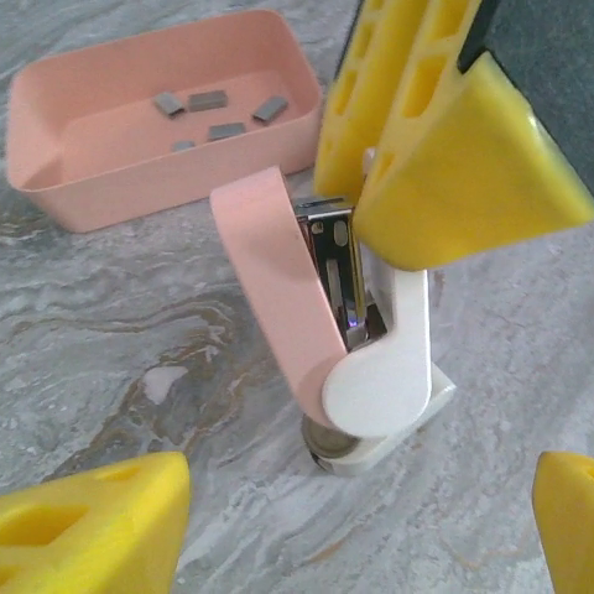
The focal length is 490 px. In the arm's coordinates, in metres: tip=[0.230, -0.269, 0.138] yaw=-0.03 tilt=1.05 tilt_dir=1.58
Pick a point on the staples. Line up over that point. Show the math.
Staples: pixel (208, 102)
Spot straight below the gripper: (380, 557)
Gap right in the image ≈ -0.117 m
Gap up in the image ≈ 0.288 m
Image right, in the arm's axes = (cos(yaw), sin(yaw)) = (cos(-0.03), sin(-0.03)) = (1.000, -0.030)
Image up, in the arm's axes = (-sin(yaw), cos(yaw)) = (0.030, 1.000)
Move = gap right × image right + gap up × image up = -0.117 × (1.000, -0.030) + 0.288 × (0.030, 1.000) = (-0.108, 0.292) m
New position = tip + move = (0.230, -0.269) + (-0.108, 0.292) = (0.122, 0.023) m
Length of the move = √((-0.108)² + 0.292²) = 0.311 m
Lined up already (within 0.02 m)? 0.311 ≥ 0.02, so no
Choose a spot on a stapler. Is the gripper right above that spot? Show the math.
Stapler: pixel (366, 359)
Spot straight below the gripper: (380, 557)
Gap right in the image ≈ 0.001 m
Gap up in the image ≈ 0.025 m
Image right, in the arm's axes = (cos(yaw), sin(yaw)) = (cos(-0.03), sin(-0.03)) = (1.000, -0.030)
Image up, in the arm's axes = (-sin(yaw), cos(yaw)) = (0.030, 1.000)
Move = gap right × image right + gap up × image up = 0.001 × (1.000, -0.030) + 0.025 × (0.030, 1.000) = (0.002, 0.025) m
New position = tip + move = (0.230, -0.269) + (0.002, 0.025) = (0.232, -0.244) m
Length of the move = √(0.002² + 0.025²) = 0.025 m
Lined up (within 0.02 m)? 0.025 ≥ 0.02, so no
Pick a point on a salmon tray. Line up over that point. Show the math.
Salmon tray: pixel (139, 199)
Spot straight below the gripper: (380, 557)
Gap right in the image ≈ -0.137 m
Gap up in the image ≈ 0.183 m
Image right, in the arm's axes = (cos(yaw), sin(yaw)) = (cos(-0.03), sin(-0.03)) = (1.000, -0.030)
Image up, in the arm's axes = (-sin(yaw), cos(yaw)) = (0.030, 1.000)
Move = gap right × image right + gap up × image up = -0.137 × (1.000, -0.030) + 0.183 × (0.030, 1.000) = (-0.132, 0.187) m
New position = tip + move = (0.230, -0.269) + (-0.132, 0.187) = (0.098, -0.082) m
Length of the move = √((-0.132)² + 0.187²) = 0.229 m
Lined up already (within 0.02 m)? 0.229 ≥ 0.02, so no
